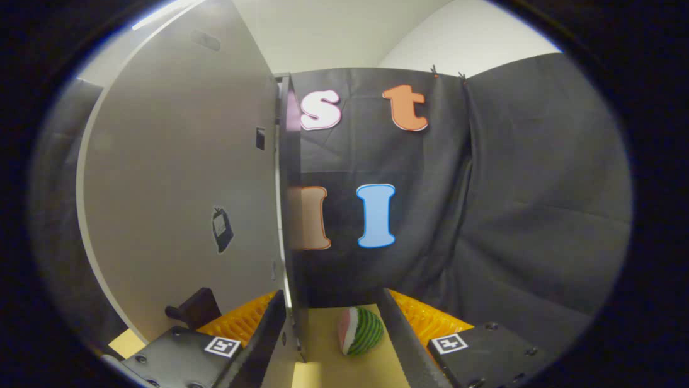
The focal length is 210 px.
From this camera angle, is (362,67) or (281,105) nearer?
(281,105)

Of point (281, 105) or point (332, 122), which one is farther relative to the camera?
point (332, 122)

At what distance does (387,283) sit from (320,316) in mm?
333

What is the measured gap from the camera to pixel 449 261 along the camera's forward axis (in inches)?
28.84

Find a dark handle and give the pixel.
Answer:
(196, 307)

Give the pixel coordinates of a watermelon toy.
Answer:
(361,331)

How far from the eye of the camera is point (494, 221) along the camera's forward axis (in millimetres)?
569

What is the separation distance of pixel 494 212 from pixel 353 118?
0.631 metres

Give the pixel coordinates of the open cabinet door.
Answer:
(180, 187)

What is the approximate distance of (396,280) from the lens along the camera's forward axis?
747 millimetres

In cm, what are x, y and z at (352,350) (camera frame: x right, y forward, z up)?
(3.1, 46.8, -55.7)

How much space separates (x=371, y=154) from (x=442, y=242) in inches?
18.53

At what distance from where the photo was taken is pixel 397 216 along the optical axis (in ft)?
2.392

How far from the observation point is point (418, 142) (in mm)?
701

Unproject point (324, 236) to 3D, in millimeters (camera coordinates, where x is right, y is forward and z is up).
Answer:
(-77, 765, -183)

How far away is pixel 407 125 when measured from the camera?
693mm

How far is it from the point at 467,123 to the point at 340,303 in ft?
3.310

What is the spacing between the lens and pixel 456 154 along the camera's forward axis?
0.669 meters

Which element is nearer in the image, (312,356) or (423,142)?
(312,356)

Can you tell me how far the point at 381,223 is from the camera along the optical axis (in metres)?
0.735
